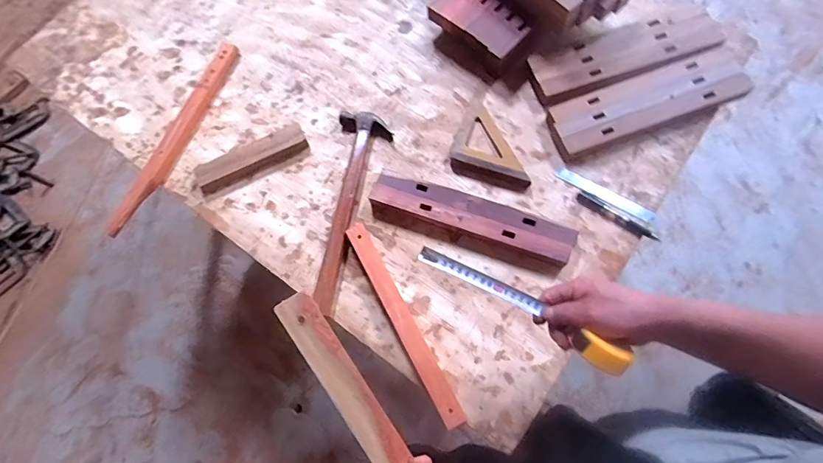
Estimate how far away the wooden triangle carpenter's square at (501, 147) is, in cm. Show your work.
Opposite edges: (449, 152), (530, 180)
Actual span across the view ≈ 14.8 cm
Span in the image = sqrt((530 - 449)^2 + (180 - 152)^2) = 86 px
Focal length ≈ 420 px
Distance from the camera = focal length * actual span / span in the image = 420 * 14.8 / 86 = 72.3 cm
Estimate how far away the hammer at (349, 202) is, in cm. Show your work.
Opposite edges: (359, 111), (329, 317)
Actual span across the view ≈ 34.9 cm
Span in the image = sqrt((359 - 329)^2 + (317 - 111)^2) = 208 px
Distance from the camera = focal length * actual span / span in the image = 420 * 34.9 / 208 = 70.5 cm
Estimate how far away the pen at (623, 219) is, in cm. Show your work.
Opposite edges: (578, 194), (660, 239)
Actual span across the view ≈ 15.0 cm
Span in the image = sqrt((660 - 578)^2 + (239 - 194)^2) = 94 px
Distance from the camera = focal length * actual span / span in the image = 420 * 15.0 / 94 = 67.0 cm
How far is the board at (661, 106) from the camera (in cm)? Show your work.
Opposite edges: (551, 135), (741, 67)
Actual span across the view ≈ 33.9 cm
Span in the image = sqrt((741 - 551)^2 + (135 - 67)^2) = 202 px
Distance from the camera = focal length * actual span / span in the image = 420 * 33.9 / 202 = 70.5 cm
